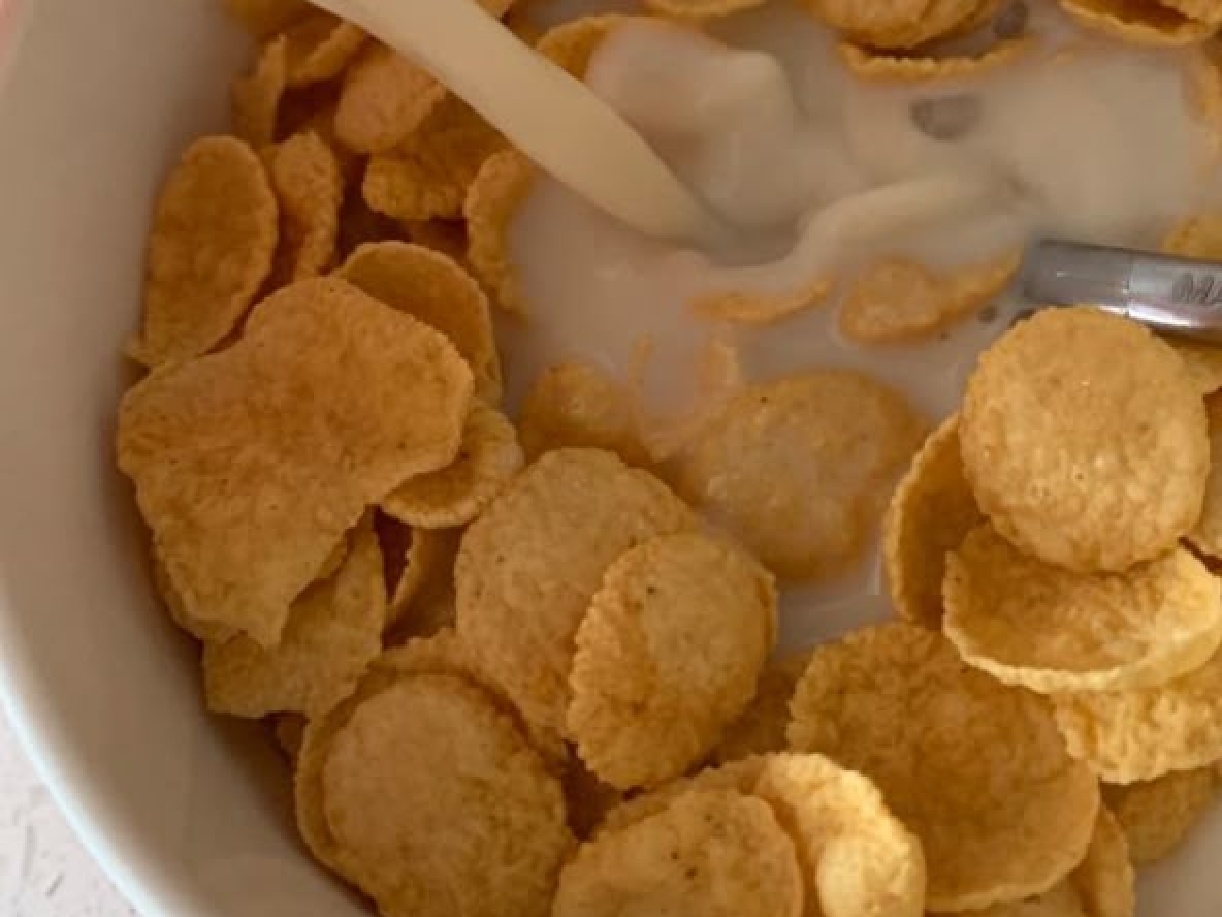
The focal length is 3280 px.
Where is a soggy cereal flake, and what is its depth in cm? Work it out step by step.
Pixel: (285, 445)
Opposite edges: (166, 560), (417, 321)
Apparent size = √((417 − 166)² + (560 − 321)²) = 347 px
True size ≈ 3.0 cm
Depth = focal length × true size ÷ apparent size = 3280 × 3.0 ÷ 347 = 28.4 cm
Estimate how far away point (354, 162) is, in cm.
30.5
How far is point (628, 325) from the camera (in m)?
0.299
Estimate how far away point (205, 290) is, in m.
0.295
